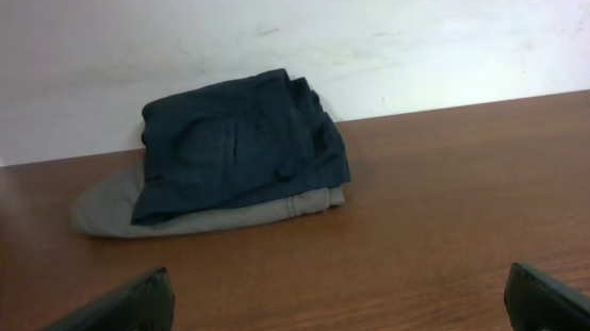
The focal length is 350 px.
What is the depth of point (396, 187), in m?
0.438
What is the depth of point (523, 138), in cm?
51.6
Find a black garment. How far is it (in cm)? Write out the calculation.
Position in the image: (242, 139)
Opposite edges: (144, 163), (332, 122)
Size in the image = √((332 − 144)² + (163 − 122)²) = 192 px
True size ≈ 24.9 cm
Depth = focal length × true size ÷ size in the image = 350 × 24.9 ÷ 192 = 45.4 cm
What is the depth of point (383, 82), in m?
0.610
